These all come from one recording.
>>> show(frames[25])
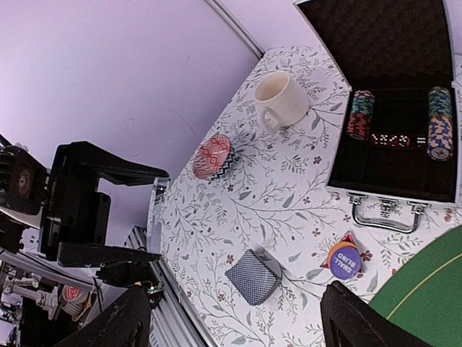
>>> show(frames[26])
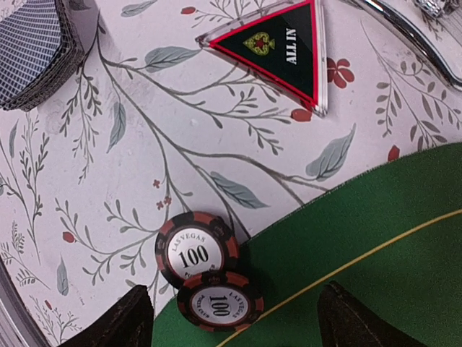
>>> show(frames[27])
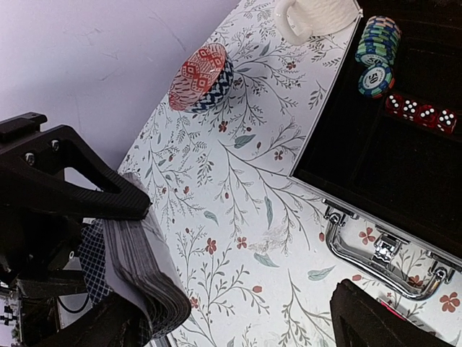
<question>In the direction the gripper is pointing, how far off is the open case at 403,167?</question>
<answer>9.3 cm forward.</answer>
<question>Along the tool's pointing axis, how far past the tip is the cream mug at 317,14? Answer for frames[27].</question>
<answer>Approximately 23.6 cm.</answer>
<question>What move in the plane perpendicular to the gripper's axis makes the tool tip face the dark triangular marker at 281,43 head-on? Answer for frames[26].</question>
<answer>Just 2.2 cm right and 9.7 cm up.</answer>
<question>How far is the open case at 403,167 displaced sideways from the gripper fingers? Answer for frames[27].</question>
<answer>14.2 cm right, approximately.</answer>
